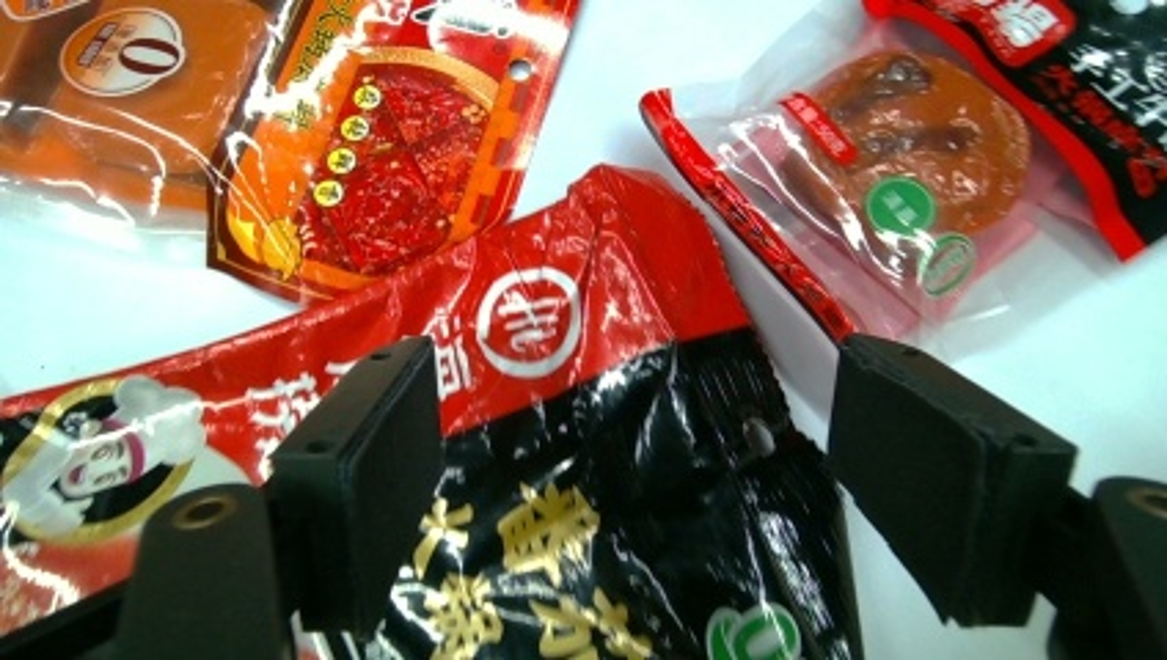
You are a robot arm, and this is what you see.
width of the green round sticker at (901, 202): 17 millimetres
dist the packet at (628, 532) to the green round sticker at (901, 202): 109 millimetres
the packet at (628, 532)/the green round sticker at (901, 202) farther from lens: the green round sticker
